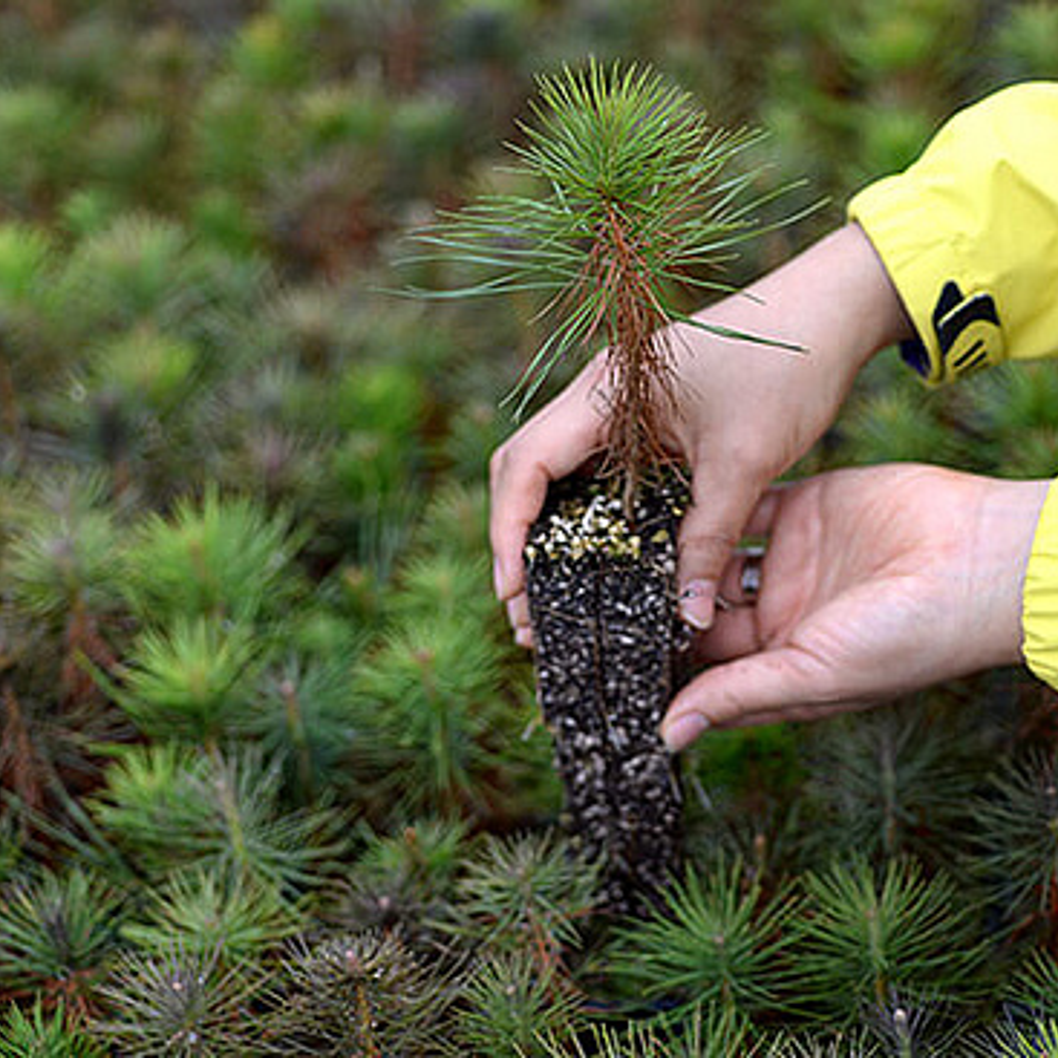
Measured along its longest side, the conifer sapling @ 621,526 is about 261 mm.
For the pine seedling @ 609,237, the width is 123 mm.
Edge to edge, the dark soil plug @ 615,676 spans 46 mm.
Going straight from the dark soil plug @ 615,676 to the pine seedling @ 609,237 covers 145 mm.
